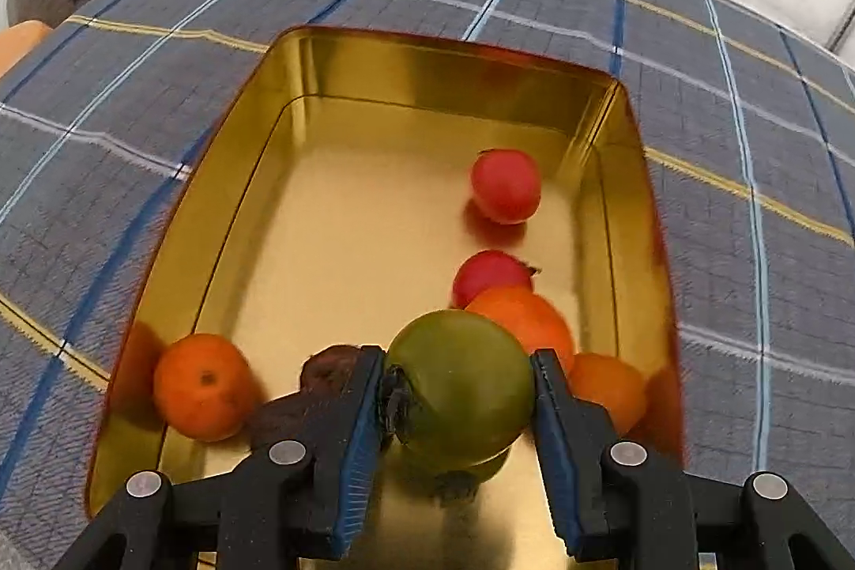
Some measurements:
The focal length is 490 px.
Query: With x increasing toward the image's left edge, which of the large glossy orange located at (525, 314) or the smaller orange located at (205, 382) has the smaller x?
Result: The large glossy orange.
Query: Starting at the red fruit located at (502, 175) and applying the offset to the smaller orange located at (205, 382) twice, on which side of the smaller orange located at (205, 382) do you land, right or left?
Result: Left.
